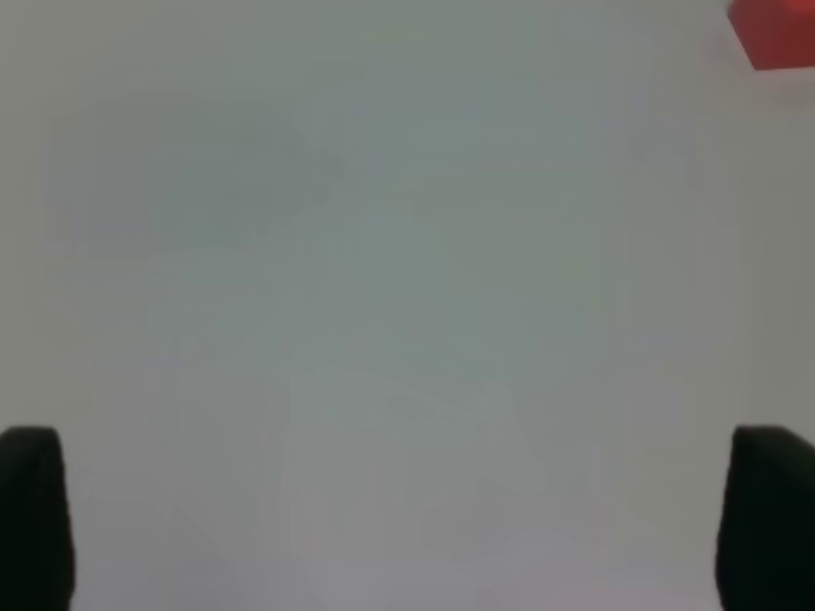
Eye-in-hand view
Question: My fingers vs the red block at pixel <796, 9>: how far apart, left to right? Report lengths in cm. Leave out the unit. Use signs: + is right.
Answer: 17.9

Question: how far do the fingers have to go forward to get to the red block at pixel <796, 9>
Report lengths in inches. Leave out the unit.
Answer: 13.5

